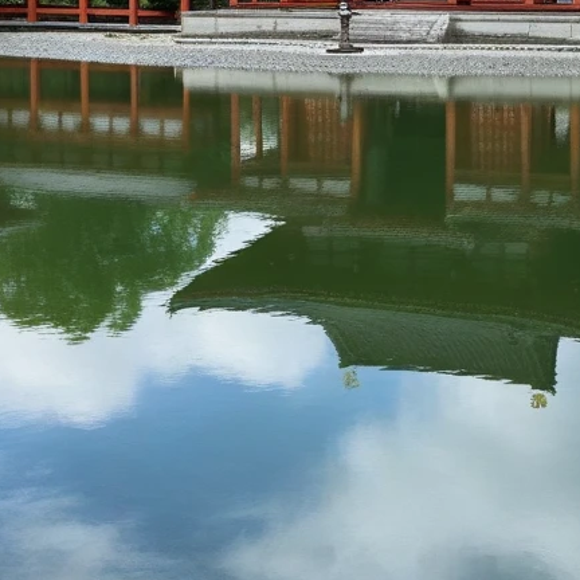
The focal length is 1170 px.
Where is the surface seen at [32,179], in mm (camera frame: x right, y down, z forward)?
(-2334, -1029, 10945)

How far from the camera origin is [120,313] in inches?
269

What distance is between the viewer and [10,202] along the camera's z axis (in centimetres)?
992

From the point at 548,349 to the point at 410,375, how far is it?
83 centimetres

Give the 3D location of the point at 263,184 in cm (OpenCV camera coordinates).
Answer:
(-23, -95, 1045)

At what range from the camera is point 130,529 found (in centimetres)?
418

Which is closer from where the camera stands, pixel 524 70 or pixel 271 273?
pixel 271 273

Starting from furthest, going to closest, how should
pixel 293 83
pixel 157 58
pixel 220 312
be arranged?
1. pixel 157 58
2. pixel 293 83
3. pixel 220 312

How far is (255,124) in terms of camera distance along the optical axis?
1462 cm

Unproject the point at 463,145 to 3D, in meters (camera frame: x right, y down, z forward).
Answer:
(1.90, -1.58, 12.60)

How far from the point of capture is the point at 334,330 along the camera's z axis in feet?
20.9

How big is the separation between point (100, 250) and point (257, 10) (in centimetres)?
1989

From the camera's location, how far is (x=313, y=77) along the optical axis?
69.1 ft

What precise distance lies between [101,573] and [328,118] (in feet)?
37.9

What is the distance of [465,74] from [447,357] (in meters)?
16.3

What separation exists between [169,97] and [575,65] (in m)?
8.06

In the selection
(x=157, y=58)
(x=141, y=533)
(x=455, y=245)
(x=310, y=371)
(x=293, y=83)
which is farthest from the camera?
(x=157, y=58)

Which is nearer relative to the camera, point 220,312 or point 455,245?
point 220,312

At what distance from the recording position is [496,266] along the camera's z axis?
7527 millimetres

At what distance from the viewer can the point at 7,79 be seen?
69.5 feet

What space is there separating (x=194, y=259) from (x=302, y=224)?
1157mm

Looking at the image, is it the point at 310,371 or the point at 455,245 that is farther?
the point at 455,245

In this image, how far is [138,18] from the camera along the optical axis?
32125mm
